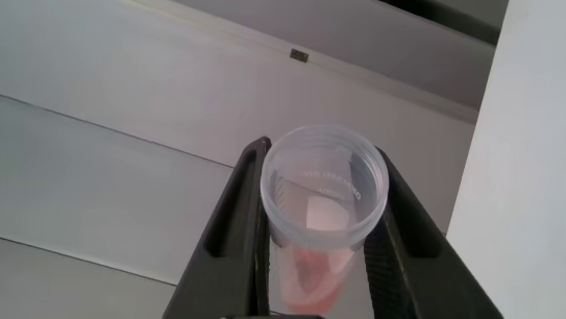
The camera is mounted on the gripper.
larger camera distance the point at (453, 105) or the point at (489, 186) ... point at (453, 105)
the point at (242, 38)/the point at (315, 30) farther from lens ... point at (315, 30)
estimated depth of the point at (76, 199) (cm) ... 95.6
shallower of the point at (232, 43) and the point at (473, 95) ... point at (232, 43)
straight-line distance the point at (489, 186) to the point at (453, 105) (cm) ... 63.0
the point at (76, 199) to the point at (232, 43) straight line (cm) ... 63.5
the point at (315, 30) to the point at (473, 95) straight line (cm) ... 53.4
